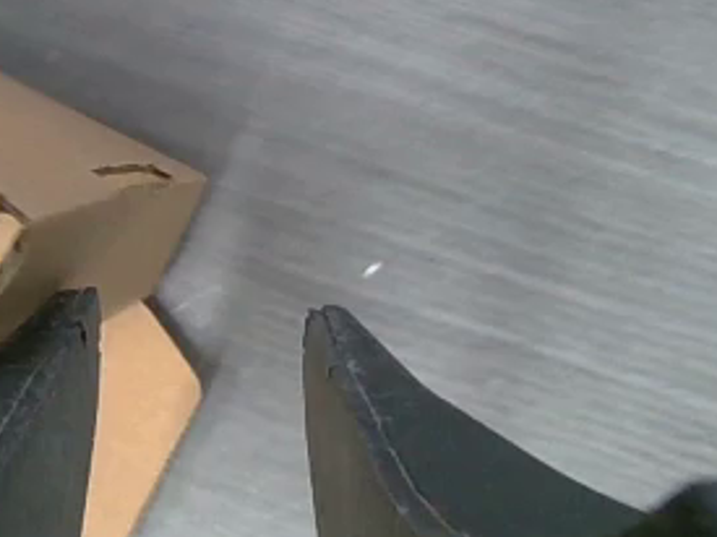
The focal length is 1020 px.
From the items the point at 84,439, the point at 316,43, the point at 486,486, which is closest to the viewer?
the point at 486,486

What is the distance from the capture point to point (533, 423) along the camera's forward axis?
9.57 inches

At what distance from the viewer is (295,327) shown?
24.2 centimetres

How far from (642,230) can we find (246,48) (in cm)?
10.0

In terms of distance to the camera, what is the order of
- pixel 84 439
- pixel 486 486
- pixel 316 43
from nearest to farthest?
pixel 486 486
pixel 84 439
pixel 316 43

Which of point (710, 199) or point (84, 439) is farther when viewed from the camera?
point (710, 199)

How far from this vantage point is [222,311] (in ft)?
0.793

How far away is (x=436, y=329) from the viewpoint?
0.793 feet

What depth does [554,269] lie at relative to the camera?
241 mm

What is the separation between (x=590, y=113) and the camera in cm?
23.9

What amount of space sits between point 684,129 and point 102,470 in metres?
0.155

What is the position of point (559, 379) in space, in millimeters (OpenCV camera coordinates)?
(45, 25, 242)

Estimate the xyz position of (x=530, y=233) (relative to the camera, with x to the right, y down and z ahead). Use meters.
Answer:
(0.038, -0.008, 0.241)

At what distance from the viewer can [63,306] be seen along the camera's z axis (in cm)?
13.6

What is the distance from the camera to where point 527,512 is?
78 millimetres

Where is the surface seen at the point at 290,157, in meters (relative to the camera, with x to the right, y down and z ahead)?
(-0.016, -0.026, 0.240)

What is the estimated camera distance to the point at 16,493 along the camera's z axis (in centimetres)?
9.2

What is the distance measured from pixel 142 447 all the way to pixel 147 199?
0.294 ft

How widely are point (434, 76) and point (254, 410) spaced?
89mm

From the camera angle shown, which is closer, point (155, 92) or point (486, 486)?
point (486, 486)

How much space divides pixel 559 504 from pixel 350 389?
3.3 centimetres

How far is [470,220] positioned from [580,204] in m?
0.025

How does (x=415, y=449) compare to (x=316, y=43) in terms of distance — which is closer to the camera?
(x=415, y=449)
